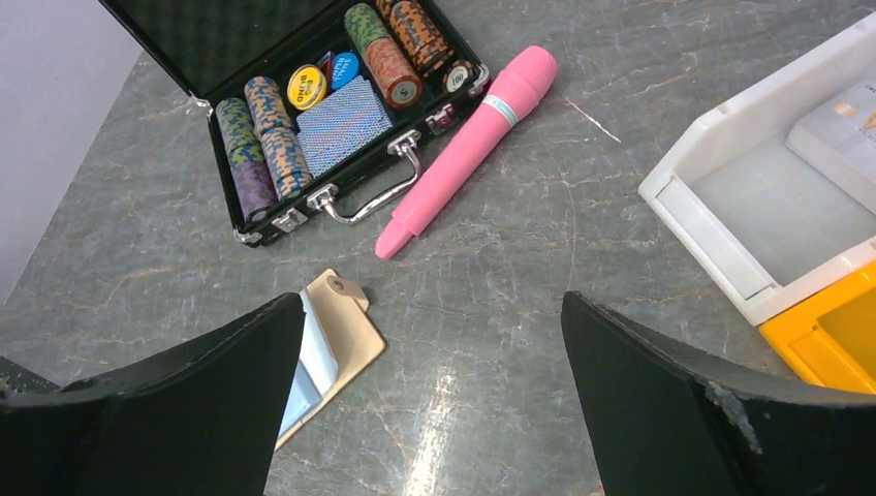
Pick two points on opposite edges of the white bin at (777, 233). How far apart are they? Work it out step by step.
Physical size: about 12.2 cm
Edge pixels: (749, 88), (856, 269)
Size in the image = sqrt((856 - 749)^2 + (269 - 88)^2) = 210 px
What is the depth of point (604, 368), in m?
0.112
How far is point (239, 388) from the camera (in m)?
0.101
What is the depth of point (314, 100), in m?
0.502
